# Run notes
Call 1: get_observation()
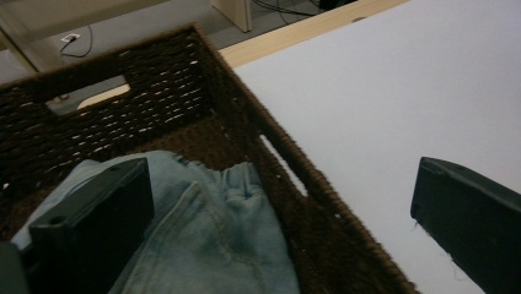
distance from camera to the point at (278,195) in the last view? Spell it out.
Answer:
Nine inches
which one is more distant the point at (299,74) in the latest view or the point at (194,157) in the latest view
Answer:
The point at (299,74) in the latest view
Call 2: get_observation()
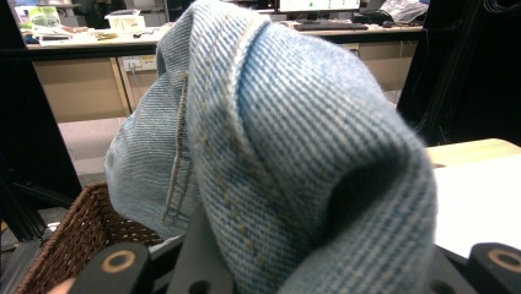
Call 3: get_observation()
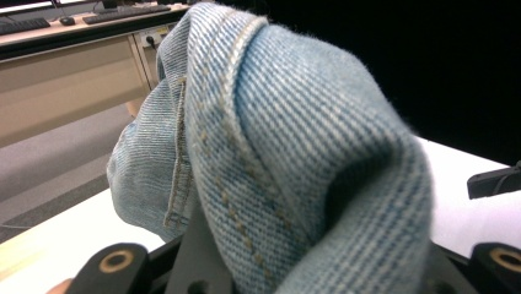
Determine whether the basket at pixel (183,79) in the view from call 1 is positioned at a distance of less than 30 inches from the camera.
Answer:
Yes
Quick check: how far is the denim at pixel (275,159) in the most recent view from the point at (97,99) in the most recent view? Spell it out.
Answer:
Sixty-nine inches
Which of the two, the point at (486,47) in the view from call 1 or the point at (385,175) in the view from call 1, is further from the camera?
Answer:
The point at (486,47) in the view from call 1
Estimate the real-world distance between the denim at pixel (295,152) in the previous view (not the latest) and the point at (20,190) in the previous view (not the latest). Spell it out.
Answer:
Sixty-two inches
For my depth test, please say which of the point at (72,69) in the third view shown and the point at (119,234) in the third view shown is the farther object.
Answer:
The point at (72,69) in the third view shown
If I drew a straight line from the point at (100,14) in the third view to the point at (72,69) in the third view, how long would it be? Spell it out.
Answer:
Fifteen inches
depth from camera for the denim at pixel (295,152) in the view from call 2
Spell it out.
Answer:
Two inches
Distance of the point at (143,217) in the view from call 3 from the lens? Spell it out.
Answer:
Five inches
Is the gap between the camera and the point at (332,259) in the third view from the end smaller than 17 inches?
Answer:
Yes
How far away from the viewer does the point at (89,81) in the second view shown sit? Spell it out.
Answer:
Fifty-nine inches
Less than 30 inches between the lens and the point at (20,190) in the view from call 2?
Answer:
No
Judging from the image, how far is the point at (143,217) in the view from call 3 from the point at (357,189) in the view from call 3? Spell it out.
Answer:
Four inches
